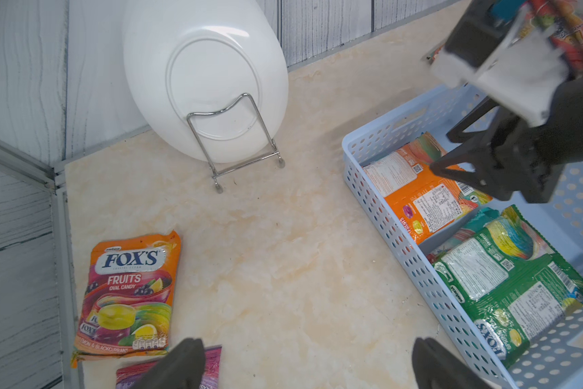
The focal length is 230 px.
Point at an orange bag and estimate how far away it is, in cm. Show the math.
Position in the image: (125, 319)
Edge pixels: (85, 293), (171, 305)
Size in pixels = √((171 - 85)² + (305 - 293)²) = 87 px
True size ≈ 12.2 cm
Distance = focal length · true size / size in pixels = 230 · 12.2 / 87 = 32.3 cm
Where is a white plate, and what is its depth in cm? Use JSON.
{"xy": [201, 49], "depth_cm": 25.8}
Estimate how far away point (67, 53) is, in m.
0.329
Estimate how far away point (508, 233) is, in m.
0.295
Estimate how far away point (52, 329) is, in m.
0.347
